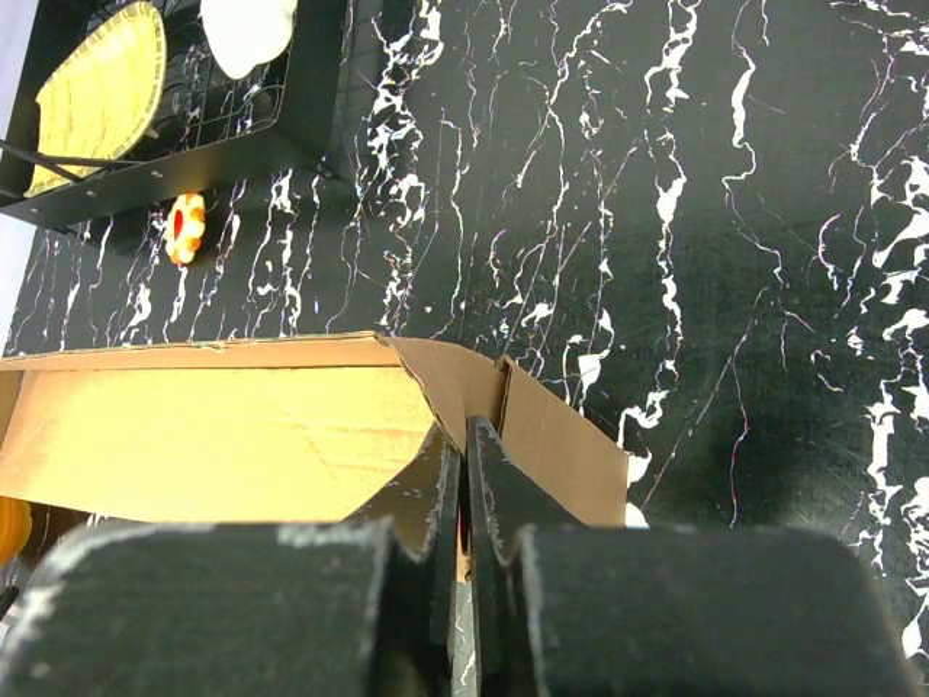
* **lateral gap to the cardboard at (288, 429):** Left 6.2 cm.
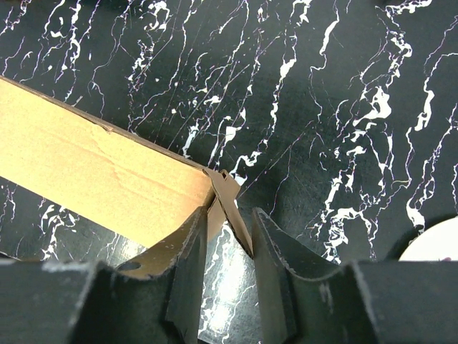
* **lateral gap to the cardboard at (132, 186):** Left 6.0 cm.
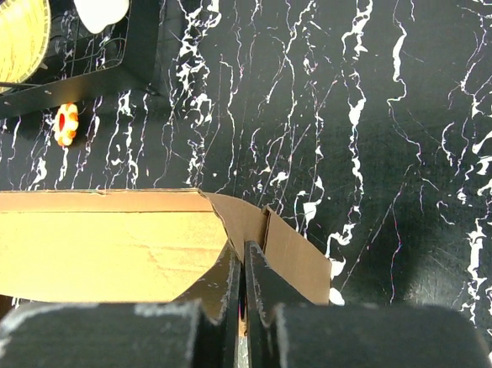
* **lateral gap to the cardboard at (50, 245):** Left 13.1 cm.
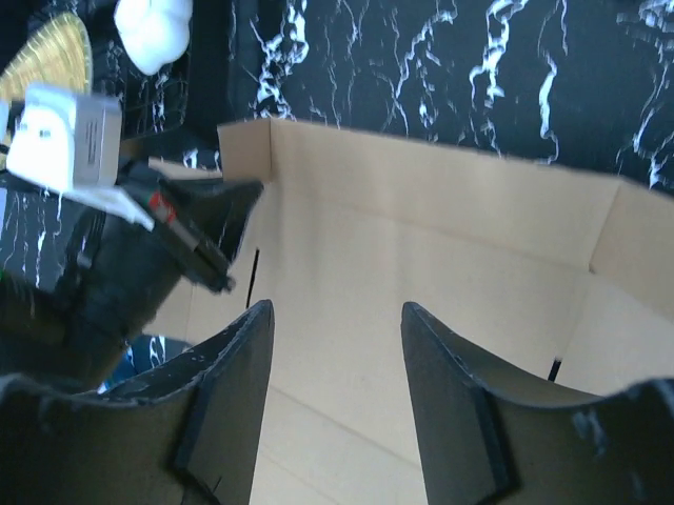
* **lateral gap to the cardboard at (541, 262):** Right 14.2 cm.
